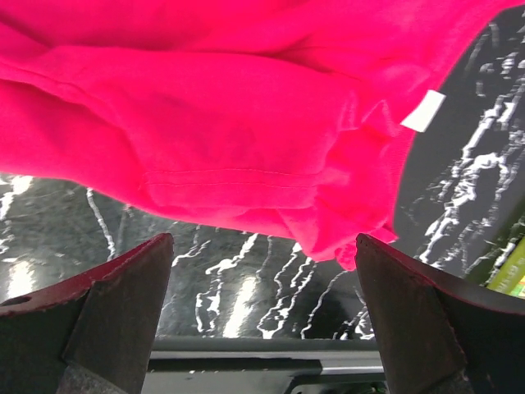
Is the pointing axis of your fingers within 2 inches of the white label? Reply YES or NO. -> NO
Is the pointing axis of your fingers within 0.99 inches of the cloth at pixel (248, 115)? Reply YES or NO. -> NO
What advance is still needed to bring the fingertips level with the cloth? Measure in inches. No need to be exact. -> 2 inches
